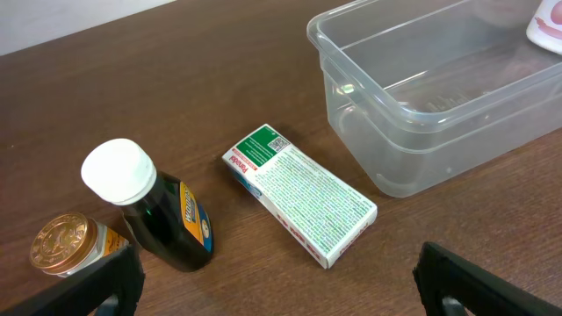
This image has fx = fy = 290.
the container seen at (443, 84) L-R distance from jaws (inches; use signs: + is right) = +6.5
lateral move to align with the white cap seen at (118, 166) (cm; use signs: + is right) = -7.9
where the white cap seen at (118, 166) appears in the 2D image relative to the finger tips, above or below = above
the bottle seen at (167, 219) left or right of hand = left
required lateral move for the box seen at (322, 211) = right
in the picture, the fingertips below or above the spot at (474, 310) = above
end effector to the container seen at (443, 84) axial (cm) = 22.4
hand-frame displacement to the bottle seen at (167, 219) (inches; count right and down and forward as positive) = [-2.6, +1.2, +2.4]
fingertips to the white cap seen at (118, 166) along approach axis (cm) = 5.1
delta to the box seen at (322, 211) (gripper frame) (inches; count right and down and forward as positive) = [+1.1, +1.9, +3.6]
